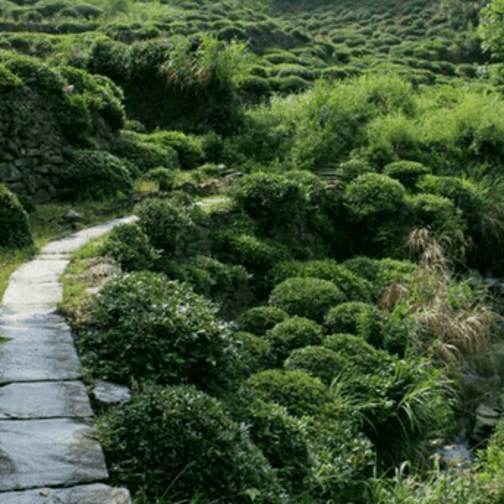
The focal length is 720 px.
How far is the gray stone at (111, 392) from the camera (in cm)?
453.7
